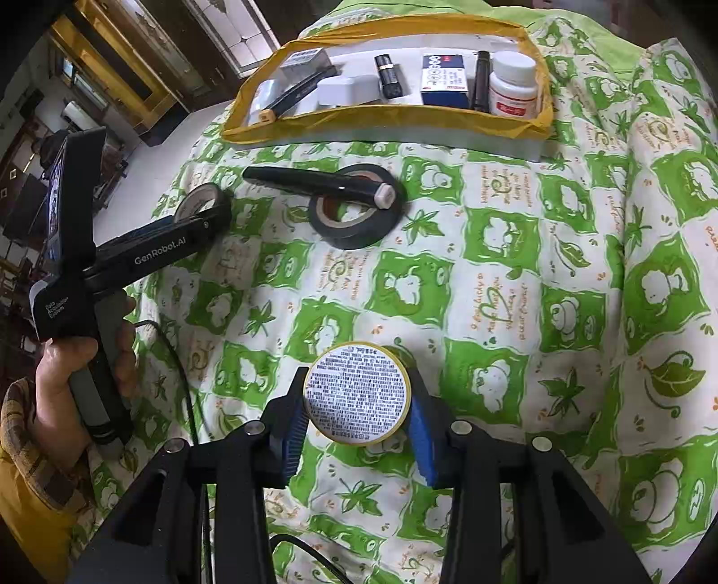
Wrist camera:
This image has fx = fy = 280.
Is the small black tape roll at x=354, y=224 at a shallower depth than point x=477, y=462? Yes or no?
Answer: no
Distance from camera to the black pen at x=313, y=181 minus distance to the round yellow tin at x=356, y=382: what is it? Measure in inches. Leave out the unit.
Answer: 2.8
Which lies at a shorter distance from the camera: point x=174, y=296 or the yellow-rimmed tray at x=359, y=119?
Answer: yellow-rimmed tray at x=359, y=119
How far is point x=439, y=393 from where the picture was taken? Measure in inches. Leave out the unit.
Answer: 4.8
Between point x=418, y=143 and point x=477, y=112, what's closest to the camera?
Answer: point x=477, y=112
